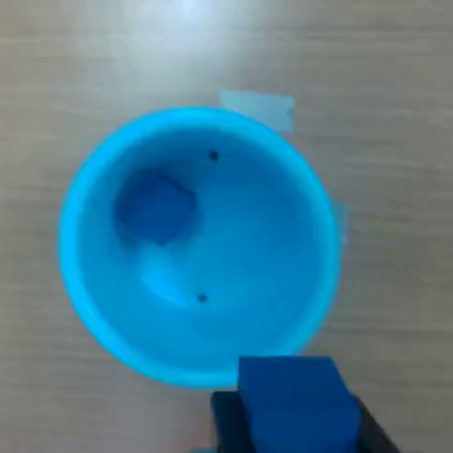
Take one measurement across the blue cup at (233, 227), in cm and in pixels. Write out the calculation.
Actual size ≈ 10.0 cm
Opposite edges: (75, 308), (320, 184)
Apparent size = sqrt((320 - 75)^2 + (308 - 184)^2) = 275 px
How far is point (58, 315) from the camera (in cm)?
29.5
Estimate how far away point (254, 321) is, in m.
0.242
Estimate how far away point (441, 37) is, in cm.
25.1
